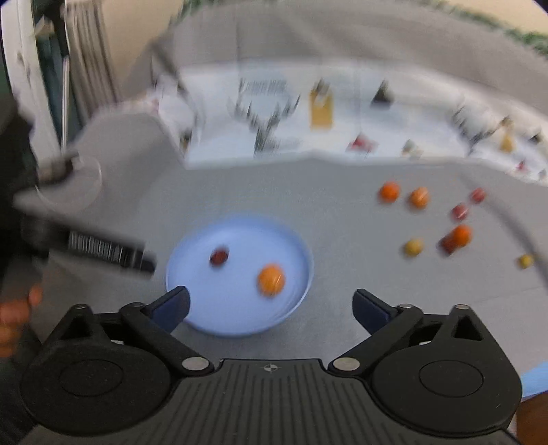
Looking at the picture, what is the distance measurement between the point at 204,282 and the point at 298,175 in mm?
303

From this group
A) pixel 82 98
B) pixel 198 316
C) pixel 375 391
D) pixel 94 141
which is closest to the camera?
pixel 375 391

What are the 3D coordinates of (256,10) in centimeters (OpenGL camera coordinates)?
(-4.1, 58.6, -49.8)

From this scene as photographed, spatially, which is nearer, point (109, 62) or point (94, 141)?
point (94, 141)

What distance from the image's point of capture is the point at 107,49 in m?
0.702

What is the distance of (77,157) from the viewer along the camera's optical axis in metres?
0.329

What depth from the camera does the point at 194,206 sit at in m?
0.471

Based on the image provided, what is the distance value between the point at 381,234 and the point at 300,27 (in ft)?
1.805

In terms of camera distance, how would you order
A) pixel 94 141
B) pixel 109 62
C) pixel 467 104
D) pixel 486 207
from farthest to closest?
1. pixel 109 62
2. pixel 467 104
3. pixel 486 207
4. pixel 94 141

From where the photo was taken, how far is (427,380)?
0.045 metres

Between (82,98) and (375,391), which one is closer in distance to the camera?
(375,391)

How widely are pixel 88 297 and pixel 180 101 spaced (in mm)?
527

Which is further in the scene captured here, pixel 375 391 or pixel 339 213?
pixel 339 213

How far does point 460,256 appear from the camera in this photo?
13.31 inches

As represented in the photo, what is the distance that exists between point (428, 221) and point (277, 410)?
0.460 m

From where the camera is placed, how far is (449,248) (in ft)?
1.140

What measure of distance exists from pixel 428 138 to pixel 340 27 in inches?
14.96

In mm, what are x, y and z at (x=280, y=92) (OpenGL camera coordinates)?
(24, 363, -613)

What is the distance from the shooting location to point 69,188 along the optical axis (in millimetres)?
301

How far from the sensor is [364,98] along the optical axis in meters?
0.574

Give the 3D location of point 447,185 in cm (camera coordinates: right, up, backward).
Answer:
(39.3, 9.8, -47.1)

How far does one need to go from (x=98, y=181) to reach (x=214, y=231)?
0.201 m

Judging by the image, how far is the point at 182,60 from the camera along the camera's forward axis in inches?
22.38
